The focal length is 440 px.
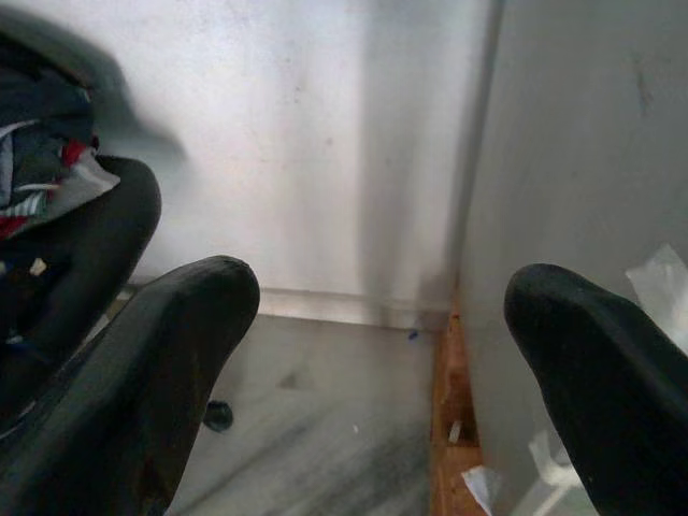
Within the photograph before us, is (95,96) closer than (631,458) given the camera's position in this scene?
No

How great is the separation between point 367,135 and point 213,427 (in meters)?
0.599

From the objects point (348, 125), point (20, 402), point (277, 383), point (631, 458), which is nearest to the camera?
point (631, 458)

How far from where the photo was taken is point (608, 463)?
6.8cm

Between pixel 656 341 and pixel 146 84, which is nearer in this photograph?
pixel 656 341

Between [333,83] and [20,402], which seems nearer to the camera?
[20,402]

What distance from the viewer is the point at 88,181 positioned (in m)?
0.565

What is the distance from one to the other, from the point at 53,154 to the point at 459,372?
2.117 ft

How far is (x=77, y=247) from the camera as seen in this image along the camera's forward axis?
0.519m

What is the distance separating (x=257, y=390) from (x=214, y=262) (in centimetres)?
84.1

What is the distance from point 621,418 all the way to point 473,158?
2.070 ft

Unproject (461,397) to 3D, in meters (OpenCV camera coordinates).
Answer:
(0.193, 0.234, 0.736)

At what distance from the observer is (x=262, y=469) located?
0.784 meters

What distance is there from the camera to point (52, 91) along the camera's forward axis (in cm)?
53.6

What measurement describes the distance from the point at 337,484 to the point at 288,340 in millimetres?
305

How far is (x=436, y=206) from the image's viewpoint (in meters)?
0.730

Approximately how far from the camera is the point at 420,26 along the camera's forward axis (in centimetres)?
53.8

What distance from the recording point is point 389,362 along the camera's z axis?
2.946 ft

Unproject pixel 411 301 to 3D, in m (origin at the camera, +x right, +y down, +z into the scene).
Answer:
(0.131, 0.089, 0.899)

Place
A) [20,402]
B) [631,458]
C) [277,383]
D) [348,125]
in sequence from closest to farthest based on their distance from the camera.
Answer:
[631,458] < [20,402] < [348,125] < [277,383]

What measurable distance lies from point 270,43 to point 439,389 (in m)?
0.637

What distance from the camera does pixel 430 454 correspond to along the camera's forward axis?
78.7cm

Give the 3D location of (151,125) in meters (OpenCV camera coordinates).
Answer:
(-0.314, -0.213, 0.701)
